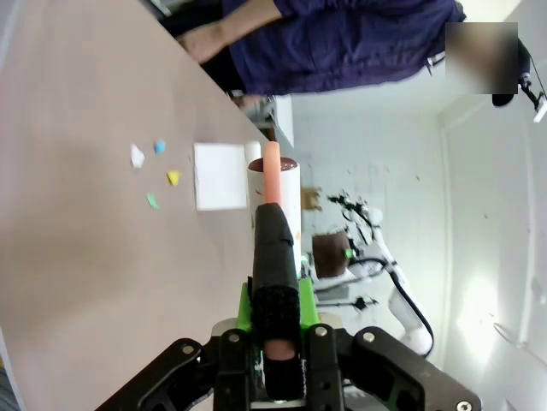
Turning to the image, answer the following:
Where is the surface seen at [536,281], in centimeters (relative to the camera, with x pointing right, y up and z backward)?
(193.1, -44.9, -172.2)

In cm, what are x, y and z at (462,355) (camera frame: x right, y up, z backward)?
(219.1, -160.4, -300.6)

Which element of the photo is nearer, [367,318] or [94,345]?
[94,345]

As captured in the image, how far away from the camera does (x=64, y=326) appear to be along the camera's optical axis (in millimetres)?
196

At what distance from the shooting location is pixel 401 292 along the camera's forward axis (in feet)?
3.846

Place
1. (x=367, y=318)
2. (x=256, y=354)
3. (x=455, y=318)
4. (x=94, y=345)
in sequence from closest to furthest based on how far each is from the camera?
(x=256, y=354)
(x=94, y=345)
(x=455, y=318)
(x=367, y=318)

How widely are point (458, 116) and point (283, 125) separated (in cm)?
282.1

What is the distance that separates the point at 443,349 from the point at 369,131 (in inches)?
131.38

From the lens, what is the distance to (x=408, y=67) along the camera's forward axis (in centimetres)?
66.9

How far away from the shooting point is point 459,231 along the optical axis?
3406 mm

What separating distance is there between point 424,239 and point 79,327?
432.4 centimetres

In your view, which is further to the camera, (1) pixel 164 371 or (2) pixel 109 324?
(2) pixel 109 324

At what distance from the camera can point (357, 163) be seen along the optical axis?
13.992 feet

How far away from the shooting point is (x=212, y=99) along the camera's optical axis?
1.782 ft

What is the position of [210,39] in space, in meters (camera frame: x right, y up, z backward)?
(-0.147, 0.388, -0.573)

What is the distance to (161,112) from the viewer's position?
1.181 ft

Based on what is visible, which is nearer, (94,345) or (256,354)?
(256,354)

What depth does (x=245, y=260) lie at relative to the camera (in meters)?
0.728

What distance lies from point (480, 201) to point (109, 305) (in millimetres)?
3384

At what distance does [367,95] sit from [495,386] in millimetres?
3699

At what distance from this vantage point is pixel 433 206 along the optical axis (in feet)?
12.872

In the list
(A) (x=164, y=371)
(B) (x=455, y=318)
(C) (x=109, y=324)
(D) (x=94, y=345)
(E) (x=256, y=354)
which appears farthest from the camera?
(B) (x=455, y=318)

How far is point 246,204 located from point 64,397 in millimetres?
390
